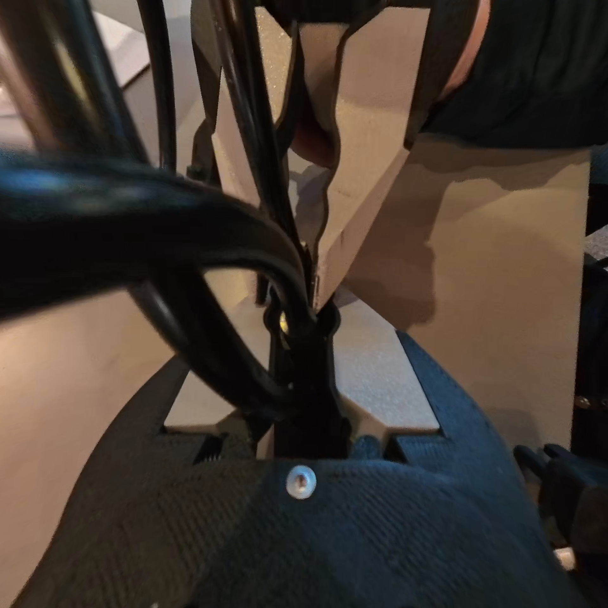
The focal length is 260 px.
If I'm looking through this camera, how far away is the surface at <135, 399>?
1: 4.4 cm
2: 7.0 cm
2
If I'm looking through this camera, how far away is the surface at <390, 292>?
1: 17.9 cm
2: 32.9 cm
1
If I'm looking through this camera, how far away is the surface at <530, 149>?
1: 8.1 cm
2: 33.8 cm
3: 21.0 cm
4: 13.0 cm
3
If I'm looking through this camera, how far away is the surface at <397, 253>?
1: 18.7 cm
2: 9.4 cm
1
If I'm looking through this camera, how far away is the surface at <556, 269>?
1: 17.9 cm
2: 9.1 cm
1
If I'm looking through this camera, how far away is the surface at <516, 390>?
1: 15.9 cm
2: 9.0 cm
1
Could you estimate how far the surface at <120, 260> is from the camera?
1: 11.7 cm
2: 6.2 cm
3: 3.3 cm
3
